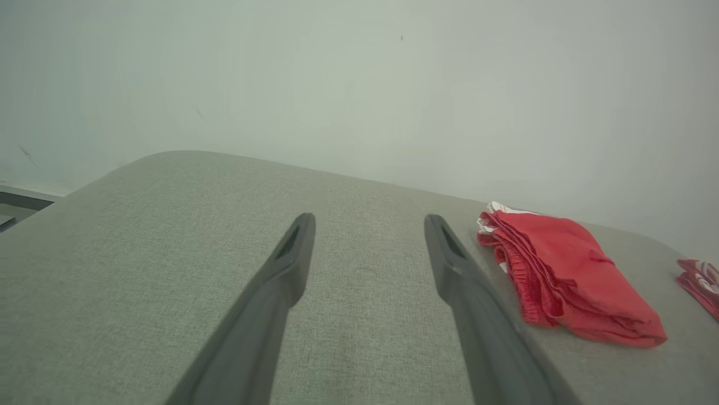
Input: Tell me the distance from the viewpoint to the point at (315, 322).
(a) 11.0cm (b) 21.4cm
Output: (b) 21.4cm
Input: Figure out the depth difference between the point at (433, 68) and the closer point at (105, 202)
(a) 39.1cm (b) 26.0cm (c) 17.2cm
Output: (b) 26.0cm
Input: Which object lies further away from the lens, the point at (377, 63) or the point at (419, 330)?
(a) the point at (419, 330) (b) the point at (377, 63)
Output: (b) the point at (377, 63)
Input: What's the range from the camera to the point at (667, 232)?
(a) 74.9cm (b) 40.7cm (c) 22.1cm
Output: (a) 74.9cm
Input: how far between the point at (315, 322) and the point at (101, 345)
(a) 8.8cm (b) 14.5cm
Output: (b) 14.5cm
Input: Measure the straight-line distance from the point at (419, 330) to the point at (377, 63).
(a) 26.7cm (b) 49.7cm (c) 92.6cm (d) 14.3cm
Output: (b) 49.7cm
Input: Let me know the depth of the point at (101, 345).
(a) 17.4cm (b) 4.9cm (c) 32.9cm (d) 9.2cm
Output: (a) 17.4cm
Input: what is distance between the point at (105, 202) and the point at (433, 68)
(a) 105.8cm (b) 57.1cm
Output: (b) 57.1cm
